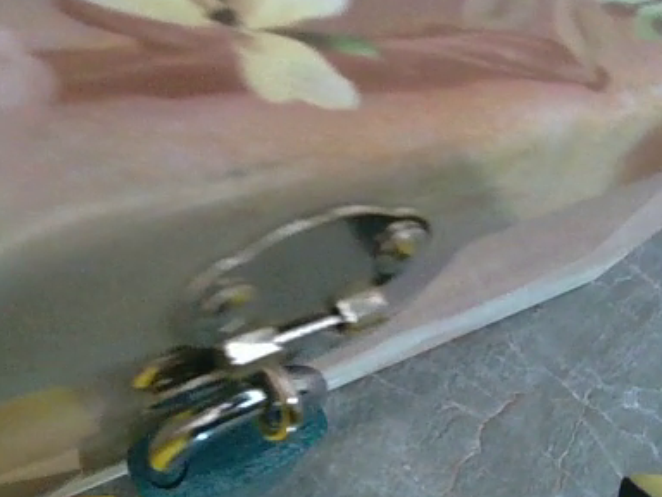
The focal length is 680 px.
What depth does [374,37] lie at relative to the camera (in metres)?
0.053

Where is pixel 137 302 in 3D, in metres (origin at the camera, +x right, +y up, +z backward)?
(-0.014, -0.004, -0.051)

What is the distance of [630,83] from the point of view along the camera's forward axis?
0.196ft

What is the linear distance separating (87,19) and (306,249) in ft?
0.075

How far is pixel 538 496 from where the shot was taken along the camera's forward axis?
0.439 ft

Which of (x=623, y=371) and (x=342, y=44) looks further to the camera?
(x=623, y=371)

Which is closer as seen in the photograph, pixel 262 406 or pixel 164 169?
pixel 164 169

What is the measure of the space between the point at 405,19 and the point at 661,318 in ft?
0.473

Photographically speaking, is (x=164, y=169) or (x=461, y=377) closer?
(x=164, y=169)

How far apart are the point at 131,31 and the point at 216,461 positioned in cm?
5.5

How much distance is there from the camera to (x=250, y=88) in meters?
0.048

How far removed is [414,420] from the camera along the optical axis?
0.134 m

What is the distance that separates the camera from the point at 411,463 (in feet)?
0.425

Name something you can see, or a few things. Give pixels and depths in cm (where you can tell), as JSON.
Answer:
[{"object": "hasp", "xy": [309, 299]}, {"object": "small teal-blue padlock", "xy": [224, 461], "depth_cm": 8.4}]

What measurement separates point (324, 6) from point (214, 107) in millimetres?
14

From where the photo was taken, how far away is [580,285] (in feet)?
0.538

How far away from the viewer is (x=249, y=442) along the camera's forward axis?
0.084 metres

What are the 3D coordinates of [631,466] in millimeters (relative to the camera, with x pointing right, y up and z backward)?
(66, -48, -144)
